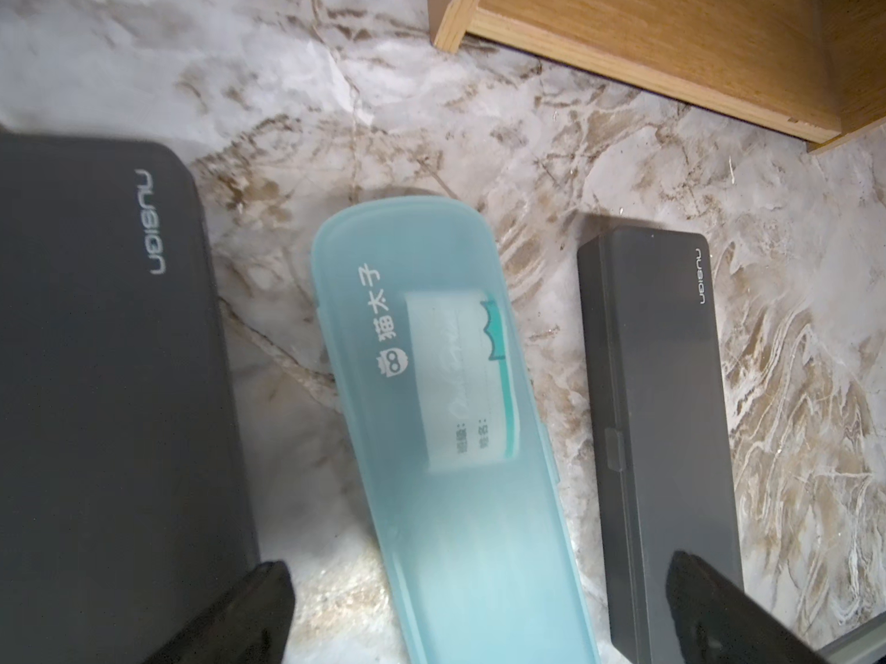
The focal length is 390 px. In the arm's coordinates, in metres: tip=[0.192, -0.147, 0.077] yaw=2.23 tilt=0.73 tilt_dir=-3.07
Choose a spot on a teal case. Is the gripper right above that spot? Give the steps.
Teal case: pixel (450, 438)
Spot straight below the gripper: (419, 523)
Offset right in the picture ~ 0.011 m
Offset up in the picture ~ 0.028 m
Picture right, in the arm's axes = (cos(yaw), sin(yaw)) = (cos(2.23), sin(2.23)) = (-0.612, 0.790)
Picture up, in the arm's axes = (-sin(yaw), cos(yaw)) = (-0.790, -0.612)
Move = offset right * picture right + offset up * picture up = 0.011 * (-0.612, 0.790) + 0.028 * (-0.790, -0.612) = (-0.029, -0.008) m
New position = tip + move = (0.192, -0.147) + (-0.029, -0.008) = (0.163, -0.155) m
Distance to move = sqrt((-0.029)**2 + (-0.008)**2) = 0.030 m
Lined up (within 0.02 m)? 0.030 >= 0.02, so no
